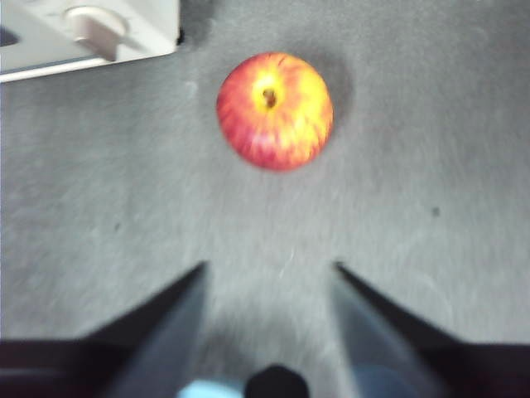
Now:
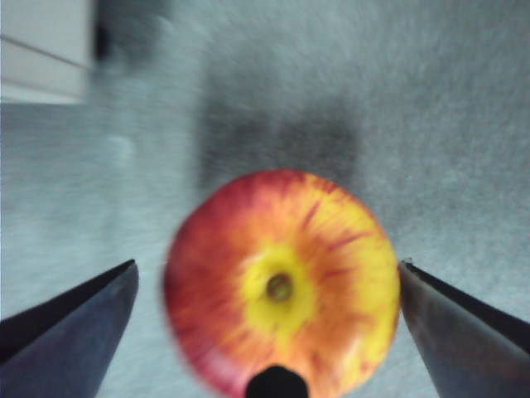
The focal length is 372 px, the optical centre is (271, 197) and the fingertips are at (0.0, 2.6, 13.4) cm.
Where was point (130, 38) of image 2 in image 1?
[195, 31]
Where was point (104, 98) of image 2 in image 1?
[182, 63]
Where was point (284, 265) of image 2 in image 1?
[271, 84]
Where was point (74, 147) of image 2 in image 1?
[166, 91]
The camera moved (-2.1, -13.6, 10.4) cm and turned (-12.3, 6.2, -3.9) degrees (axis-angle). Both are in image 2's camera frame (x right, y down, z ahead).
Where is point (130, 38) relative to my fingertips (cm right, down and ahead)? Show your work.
Same point in image 1: (195, 31)
Lens distortion: small
Corrected for the turn = (195, 31) rotated by (12.3, -6.2, 3.9) degrees = (155, -91)
Parallax in y = -91 - 38 = -129 px
Pixels from centre = -91 - 197 = -288 px
Depth = (focal length * move down - pixels from centre * move ahead) / parallax = (372 * (-13.6) - (-288) * 10.4) / (-129) = (-5059.2 - (-2995.2)) / (-129) = -2064 / (-129) = 16.0 cm
Right of the camera = (x - centre x) * depth / focal length = (130 - 271) * 16.0 / 372 = -6.1 cm
Down from the camera = (y - centre y) * depth / focal length = (38 - 197) * 16.0 / 372 = -6.8 cm
From the fingertips = (right, down, depth) - fingertips = (-6.1, -6.8, 16.0) - (0.0, 2.6, 13.4) = (-6.1, -9.4, 2.6) cm
Would closing now pinch that exact spot? no
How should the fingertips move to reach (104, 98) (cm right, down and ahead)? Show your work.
Same point in image 1: (182, 63)
Lens distortion: small
Corrected for the turn = (182, 63) rotated by (12.3, -6.2, 3.9) degrees = (139, -52)
Parallax in y = -52 - 98 = -150 px
Pixels from centre = -52 - 197 = -249 px
Depth = (focal length * move down - pixels from centre * move ahead) / parallax = (372 * (-13.6) - (-249) * 10.4) / (-150) = (-5059.2 - (-2589.6)) / (-150) = -2469.6 / (-150) = 16.5 cm
Right of the camera = (x - centre x) * depth / focal length = (104 - 271) * 16.5 / 372 = -7.4 cm
Down from the camera = (y - centre y) * depth / focal length = (98 - 197) * 16.5 / 372 = -4.4 cm
From the fingertips = (right, down, depth) - fingertips = (-7.4, -4.4, 16.5) - (0.0, 2.6, 13.4) = (-7.4, -7.0, 3.1) cm
Would closing now pinch that exact spot? no
